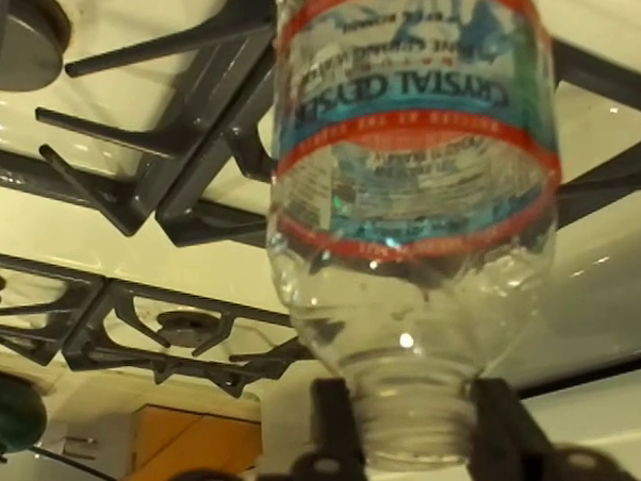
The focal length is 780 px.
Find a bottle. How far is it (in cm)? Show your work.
Position in the image: (413, 222)
Endpoints: (272, 207), (554, 207)
Apparent span = 554 - 272 = 282 px
Real span ≈ 5.8 cm
Distance = focal length · real span / apparent span = 780 · 5.8 / 282 = 16.0 cm
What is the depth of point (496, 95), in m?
0.16
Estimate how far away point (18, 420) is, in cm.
94.1
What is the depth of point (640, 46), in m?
0.32
